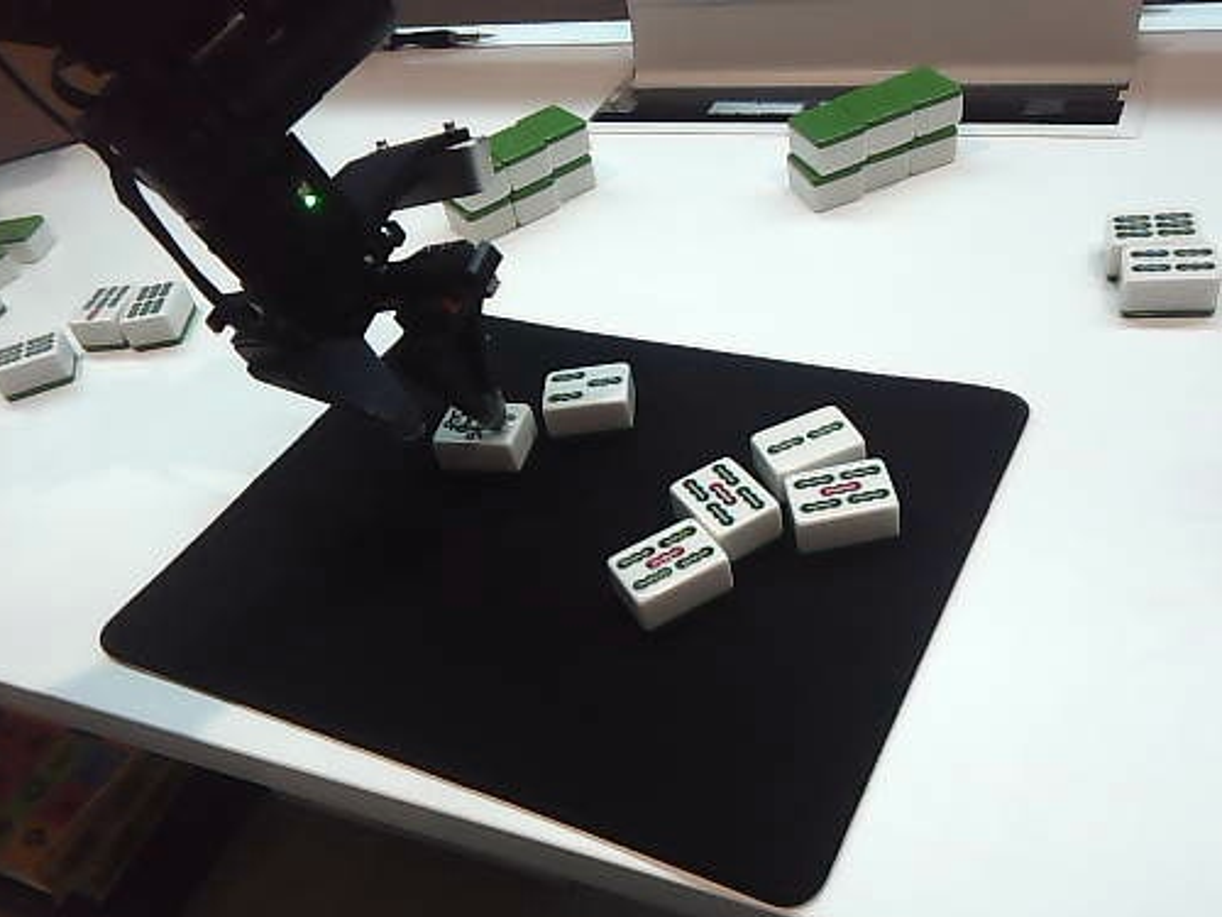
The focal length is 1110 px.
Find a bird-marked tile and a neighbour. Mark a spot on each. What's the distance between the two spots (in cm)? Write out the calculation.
Bird-marked tile: pixel (485, 434), depth ≈ 54.9 cm
Neighbour: pixel (587, 394), depth ≈ 55.7 cm
Offset in the image plane ≈ 5.4 cm
Depth offset = 55.7 - 54.9 = 0.8 cm
Distance = √(offset in the image plane² + depth offset²) = √(5.4² + 0.8²) = 5.5 cm
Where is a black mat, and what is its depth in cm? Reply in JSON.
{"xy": [587, 639], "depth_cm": 47.3}
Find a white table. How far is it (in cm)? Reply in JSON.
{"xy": [1179, 734], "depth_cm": 39.4}
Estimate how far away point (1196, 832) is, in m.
0.368
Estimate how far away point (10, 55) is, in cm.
93.6
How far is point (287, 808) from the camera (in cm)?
145.6
